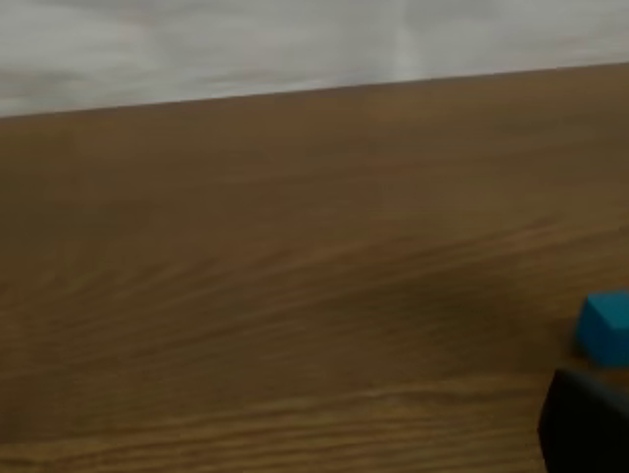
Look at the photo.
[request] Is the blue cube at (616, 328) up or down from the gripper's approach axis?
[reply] Down.
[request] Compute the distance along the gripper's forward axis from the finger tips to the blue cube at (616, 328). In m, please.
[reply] 0.185 metres.
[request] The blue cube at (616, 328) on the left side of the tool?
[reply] No.
